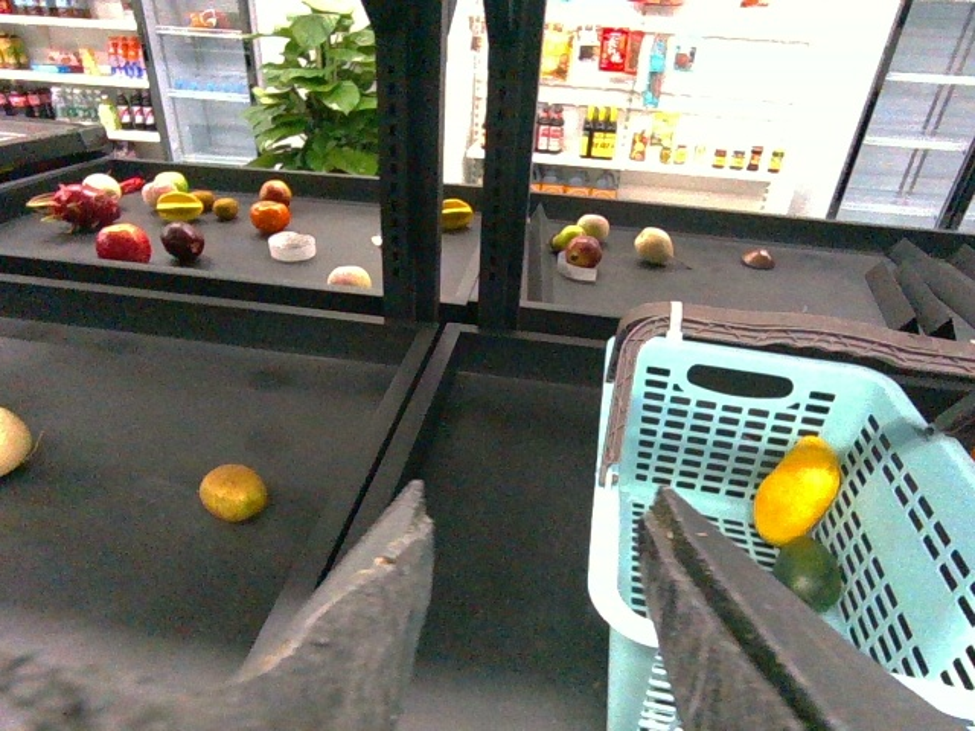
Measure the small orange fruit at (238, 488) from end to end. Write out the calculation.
Physical size: about 6.3 cm
Edges: (212, 515), (255, 472)
Size in the image = sqrt((255 - 212)^2 + (515 - 472)^2) = 61 px
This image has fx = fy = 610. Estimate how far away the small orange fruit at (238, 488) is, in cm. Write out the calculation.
Distance = focal length * physical size / size in the image = 610 * 6.3 / 61 = 63.0 cm
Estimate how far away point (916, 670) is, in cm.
46.3
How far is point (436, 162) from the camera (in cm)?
86.8
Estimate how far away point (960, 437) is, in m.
0.508
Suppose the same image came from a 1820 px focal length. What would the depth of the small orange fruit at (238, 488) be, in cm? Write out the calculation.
Distance = focal length * physical size / size in the image = 1820 * 6.3 / 61 = 188.0 cm
